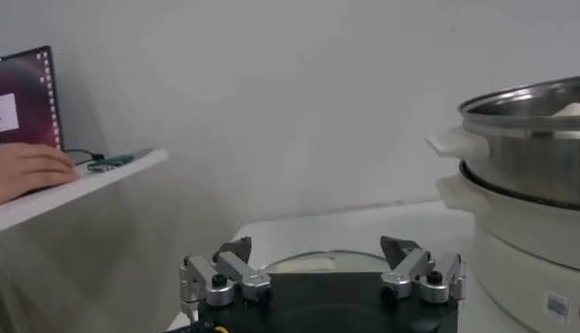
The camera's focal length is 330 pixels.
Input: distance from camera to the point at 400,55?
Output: 60.5 cm.
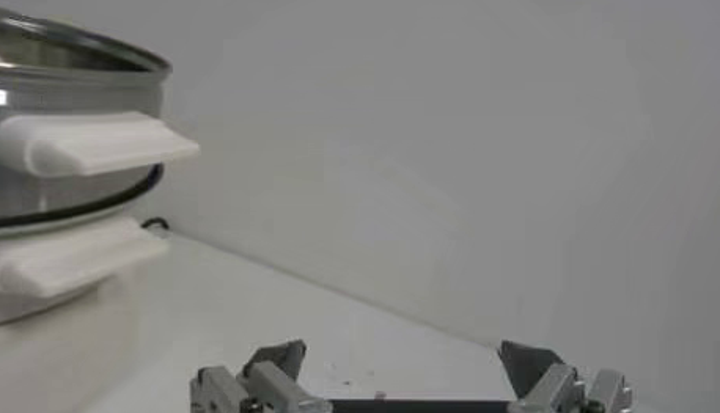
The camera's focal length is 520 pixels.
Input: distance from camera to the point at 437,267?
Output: 53.8 cm.
